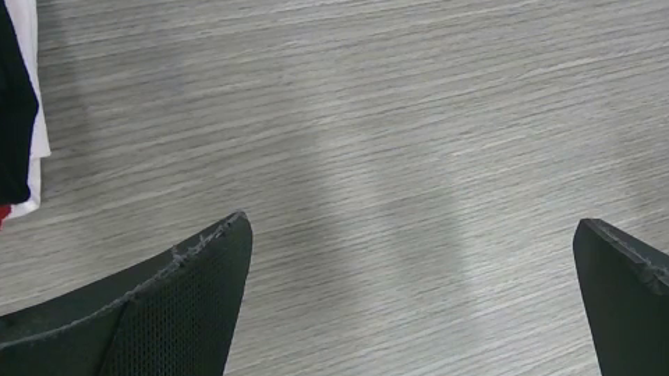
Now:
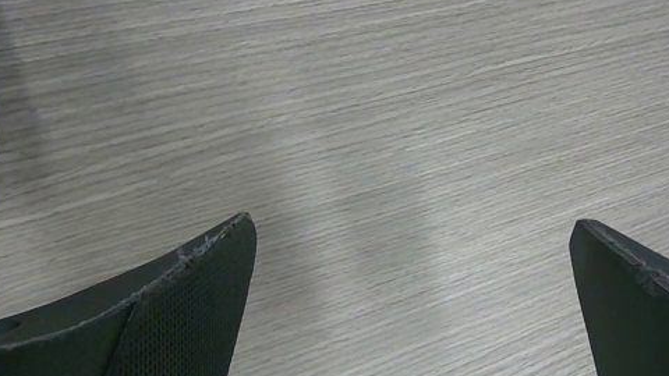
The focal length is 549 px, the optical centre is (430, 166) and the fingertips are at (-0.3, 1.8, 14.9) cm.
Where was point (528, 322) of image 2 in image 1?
[576, 337]
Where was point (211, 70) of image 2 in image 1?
[257, 69]
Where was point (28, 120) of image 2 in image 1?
[80, 118]
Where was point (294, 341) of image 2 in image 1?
[334, 348]
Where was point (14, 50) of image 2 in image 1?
[68, 48]
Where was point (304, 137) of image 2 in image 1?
[350, 139]
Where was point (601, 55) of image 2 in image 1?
[659, 58]
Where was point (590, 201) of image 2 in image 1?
[644, 212]
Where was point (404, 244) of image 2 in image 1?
[449, 252]
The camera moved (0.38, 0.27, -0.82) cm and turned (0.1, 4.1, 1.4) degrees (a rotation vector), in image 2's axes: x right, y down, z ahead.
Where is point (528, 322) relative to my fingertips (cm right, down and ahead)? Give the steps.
In image 1: (576, 337)
Lens distortion: small
With the camera's turn undone = (576, 337) rotated by (-0.1, -4.1, -1.4) degrees = (539, 332)
Shift in x = 539 - 528 = 11 px
Pixels from centre = 539 - 430 = 109 px
Depth = (focal length * move right - pixels from centre * move ahead) / shift = (549 * 0.38 - 109 * (-0.82)) / 11 = (208.62 - (-89.38)) / 11 = 298 / 11 = 27.1 cm
Right of the camera = (x - centre x) * depth / focal length = (528 - 430) * 27.1 / 549 = 4.8 cm
Down from the camera = (y - centre y) * depth / focal length = (322 - 166) * 27.1 / 549 = 7.7 cm
Offset = (right, down, depth) - fingertips = (4.8, 7.7, 27.1) - (-0.3, 1.8, 14.9) = (5.1, 5.9, 12.2) cm
Is that point where the fingertips would close? no
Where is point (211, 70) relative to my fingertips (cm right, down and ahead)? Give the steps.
In image 1: (257, 69)
Lens distortion: small
With the camera's turn undone = (257, 69) rotated by (-0.1, -4.1, -1.4) degrees = (210, 72)
Shift in y = 72 - 70 = 2 px, too small to triangulate
Estimated depth ~ 23.8 cm
Right of the camera = (x - centre x) * depth / focal length = (211 - 430) * 23.8 / 549 = -9.5 cm
Down from the camera = (y - centre y) * depth / focal length = (70 - 166) * 23.8 / 549 = -4.2 cm
Offset = (right, down, depth) - fingertips = (-9.5, -4.2, 23.8) - (-0.3, 1.8, 14.9) = (-9.2, -6.0, 8.9) cm
Is that point where the fingertips would close? no
